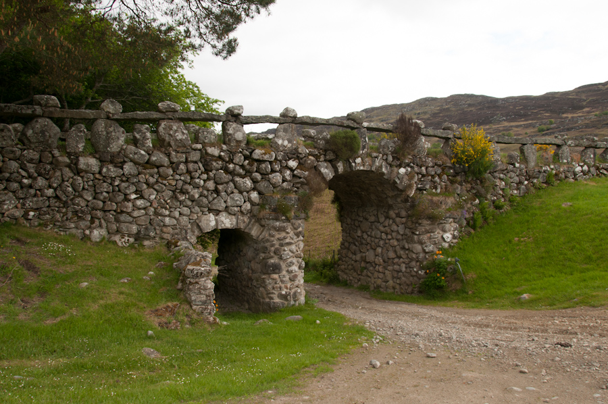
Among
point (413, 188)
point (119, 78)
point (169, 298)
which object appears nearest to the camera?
point (169, 298)

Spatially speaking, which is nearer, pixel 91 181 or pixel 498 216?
pixel 91 181

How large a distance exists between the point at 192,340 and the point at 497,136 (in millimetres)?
11124

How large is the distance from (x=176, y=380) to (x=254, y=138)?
234 inches

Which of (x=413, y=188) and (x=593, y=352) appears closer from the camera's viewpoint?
(x=593, y=352)

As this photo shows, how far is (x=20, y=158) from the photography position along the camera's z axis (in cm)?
723

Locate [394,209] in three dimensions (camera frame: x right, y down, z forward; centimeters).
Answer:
(267, 21, 1184)

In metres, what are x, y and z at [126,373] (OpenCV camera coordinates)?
(-2.04, 1.97, 4.59)

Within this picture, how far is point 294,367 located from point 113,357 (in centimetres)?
224

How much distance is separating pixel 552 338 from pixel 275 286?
541 cm

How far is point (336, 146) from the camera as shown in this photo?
9891mm

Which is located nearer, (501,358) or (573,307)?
(501,358)

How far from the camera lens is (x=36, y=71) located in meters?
10.6

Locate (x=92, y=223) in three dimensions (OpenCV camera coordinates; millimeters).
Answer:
(-4058, 422, 7672)

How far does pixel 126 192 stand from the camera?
7.87 m

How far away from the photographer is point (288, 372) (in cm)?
502

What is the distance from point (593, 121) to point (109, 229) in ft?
127

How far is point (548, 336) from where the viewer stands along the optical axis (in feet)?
20.8

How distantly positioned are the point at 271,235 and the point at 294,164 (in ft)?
5.81

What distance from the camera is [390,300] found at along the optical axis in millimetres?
11086

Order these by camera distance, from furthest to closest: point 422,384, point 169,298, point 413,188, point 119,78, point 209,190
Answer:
point 119,78 → point 413,188 → point 209,190 → point 169,298 → point 422,384

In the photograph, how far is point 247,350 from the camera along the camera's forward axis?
5867 millimetres

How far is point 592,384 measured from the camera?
444cm
